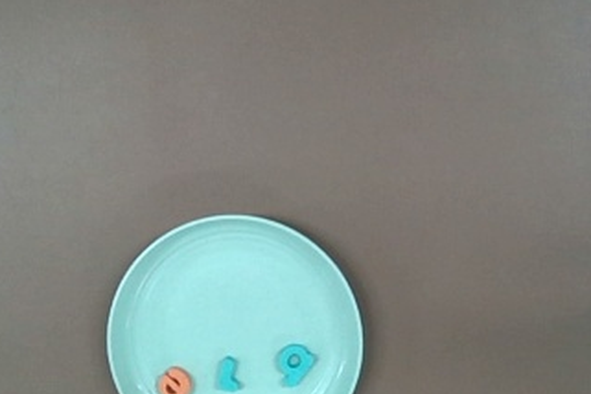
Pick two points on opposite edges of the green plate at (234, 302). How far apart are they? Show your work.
Real span ≈ 19.8 cm
Opposite edges: (107, 341), (361, 341)
Apparent span = 361 - 107 = 254 px
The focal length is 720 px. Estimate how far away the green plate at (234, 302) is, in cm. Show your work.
Depth = focal length · real span / apparent span = 720 · 19.8 / 254 = 56.1 cm
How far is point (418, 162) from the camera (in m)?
0.562
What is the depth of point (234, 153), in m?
0.570
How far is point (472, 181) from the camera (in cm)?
56.1
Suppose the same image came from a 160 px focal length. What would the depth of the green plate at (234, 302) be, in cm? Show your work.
Depth = focal length · real span / apparent span = 160 · 19.8 / 254 = 12.5 cm
